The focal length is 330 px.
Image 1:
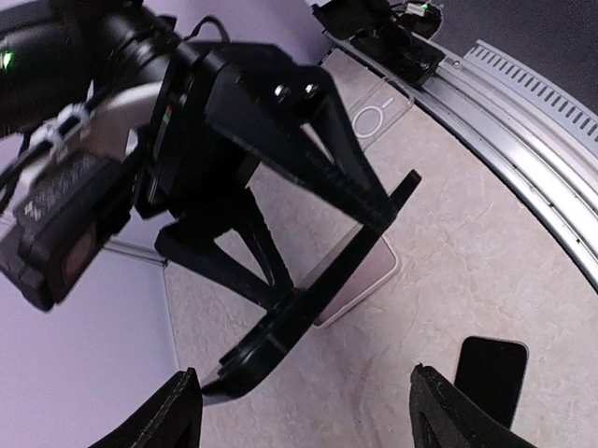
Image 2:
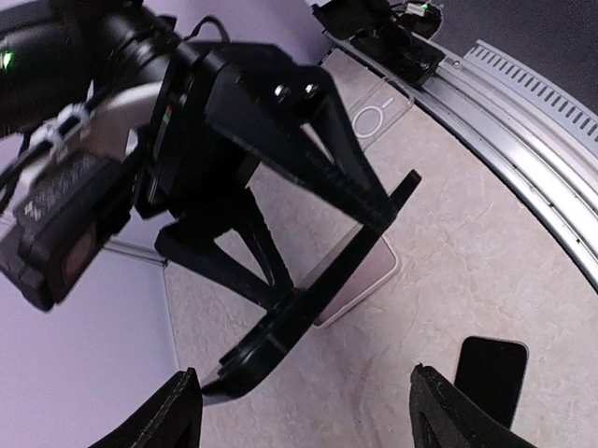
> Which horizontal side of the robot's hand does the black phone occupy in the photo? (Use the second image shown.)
Right
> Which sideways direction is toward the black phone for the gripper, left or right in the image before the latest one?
Right
